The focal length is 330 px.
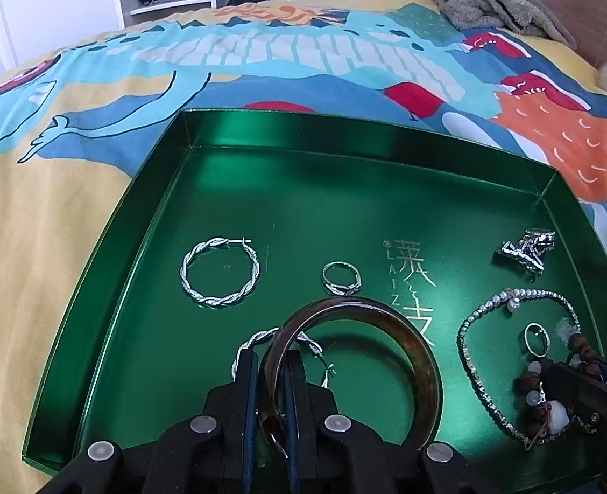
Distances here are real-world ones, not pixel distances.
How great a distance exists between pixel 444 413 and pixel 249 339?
0.093m

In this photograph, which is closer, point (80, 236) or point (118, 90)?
point (80, 236)

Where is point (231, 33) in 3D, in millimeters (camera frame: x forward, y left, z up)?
(442, 104, 343)

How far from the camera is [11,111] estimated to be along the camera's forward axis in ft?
1.006

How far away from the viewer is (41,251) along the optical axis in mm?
157

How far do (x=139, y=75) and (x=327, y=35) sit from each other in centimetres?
28.8

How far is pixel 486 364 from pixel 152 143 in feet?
0.865

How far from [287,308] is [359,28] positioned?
0.581m

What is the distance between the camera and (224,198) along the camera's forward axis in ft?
0.635

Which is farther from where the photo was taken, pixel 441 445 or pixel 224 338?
pixel 224 338

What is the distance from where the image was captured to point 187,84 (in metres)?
0.299

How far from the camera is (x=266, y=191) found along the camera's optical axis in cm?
20.0

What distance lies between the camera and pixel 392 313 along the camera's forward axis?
132 millimetres

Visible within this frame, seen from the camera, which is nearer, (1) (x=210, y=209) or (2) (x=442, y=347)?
(2) (x=442, y=347)

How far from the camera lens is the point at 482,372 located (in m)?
0.135

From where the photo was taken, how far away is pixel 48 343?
0.407ft

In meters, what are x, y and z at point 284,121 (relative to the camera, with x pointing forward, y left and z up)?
(0.211, 0.011, 0.084)

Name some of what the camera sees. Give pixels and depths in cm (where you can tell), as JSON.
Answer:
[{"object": "green tray", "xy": [316, 136], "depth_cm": 21.8}, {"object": "silver chain", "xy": [526, 249]}, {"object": "small ring", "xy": [340, 277]}, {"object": "brown bangle", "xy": [369, 362]}, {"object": "pearl necklace", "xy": [515, 298]}, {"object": "twisted hoop earring", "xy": [220, 273]}]
